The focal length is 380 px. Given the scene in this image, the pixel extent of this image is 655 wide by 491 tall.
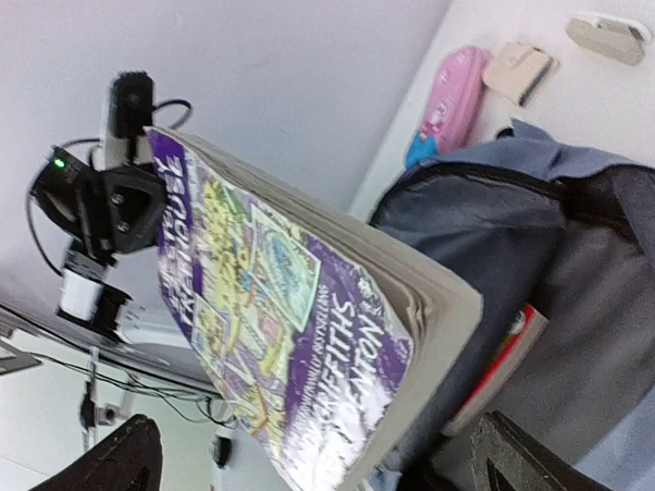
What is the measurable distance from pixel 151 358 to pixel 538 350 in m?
0.763

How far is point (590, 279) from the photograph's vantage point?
232 mm

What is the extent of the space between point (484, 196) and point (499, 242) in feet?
0.131

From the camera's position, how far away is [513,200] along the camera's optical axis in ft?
0.850

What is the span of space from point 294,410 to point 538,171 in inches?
11.32

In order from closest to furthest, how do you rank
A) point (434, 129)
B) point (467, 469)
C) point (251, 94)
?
point (467, 469)
point (434, 129)
point (251, 94)

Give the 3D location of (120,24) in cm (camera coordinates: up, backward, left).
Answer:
(40.3, -52.7, 37.3)

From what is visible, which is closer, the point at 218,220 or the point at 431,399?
the point at 218,220

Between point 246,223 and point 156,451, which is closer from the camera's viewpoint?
point 156,451

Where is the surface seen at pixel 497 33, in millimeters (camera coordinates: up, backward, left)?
(326, -474, -263)

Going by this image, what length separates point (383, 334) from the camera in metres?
0.108

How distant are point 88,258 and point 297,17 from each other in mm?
552

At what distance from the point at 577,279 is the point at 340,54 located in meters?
0.590

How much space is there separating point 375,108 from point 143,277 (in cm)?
57.7

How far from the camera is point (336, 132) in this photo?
69.9cm

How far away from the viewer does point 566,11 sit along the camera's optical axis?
346 millimetres

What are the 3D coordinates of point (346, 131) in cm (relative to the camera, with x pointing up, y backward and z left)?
(22.1, -70.3, -3.7)

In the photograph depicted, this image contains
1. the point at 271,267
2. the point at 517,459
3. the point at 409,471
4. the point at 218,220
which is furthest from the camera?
the point at 409,471

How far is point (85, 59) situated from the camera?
1.735 feet

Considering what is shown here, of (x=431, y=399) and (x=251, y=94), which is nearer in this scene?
(x=431, y=399)

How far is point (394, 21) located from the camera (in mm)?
657

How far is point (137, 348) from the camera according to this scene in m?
0.734

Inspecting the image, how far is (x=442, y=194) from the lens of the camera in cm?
29.5
